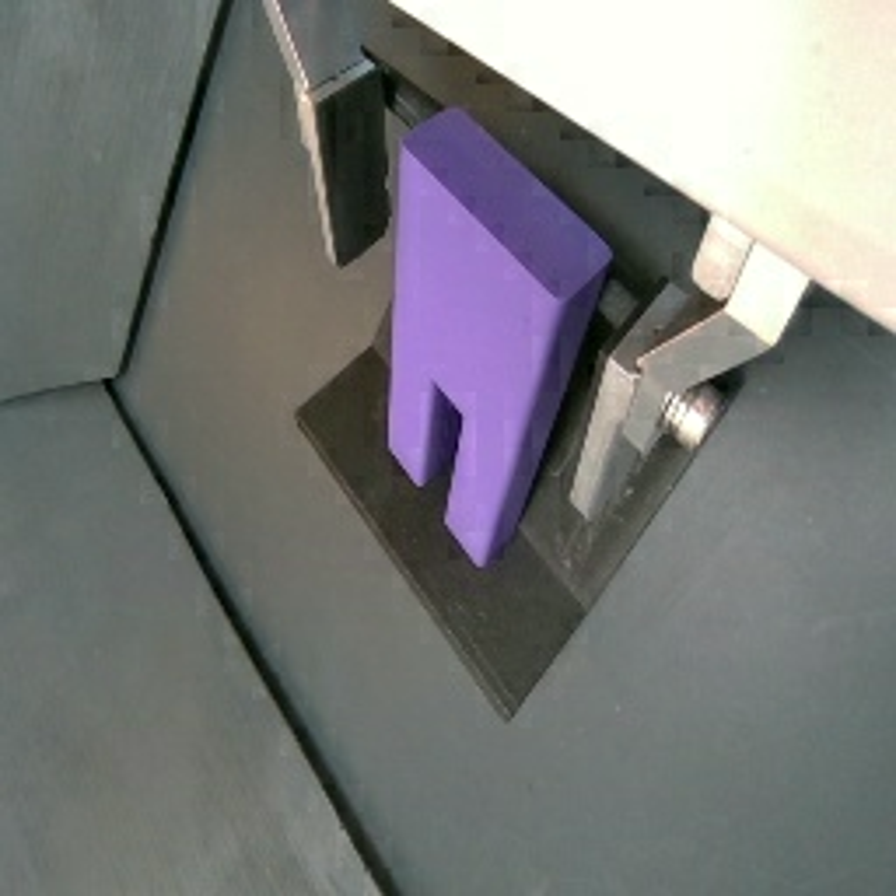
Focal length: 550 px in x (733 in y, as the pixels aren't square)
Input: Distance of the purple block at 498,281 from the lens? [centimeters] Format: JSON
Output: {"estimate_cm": 12.5}
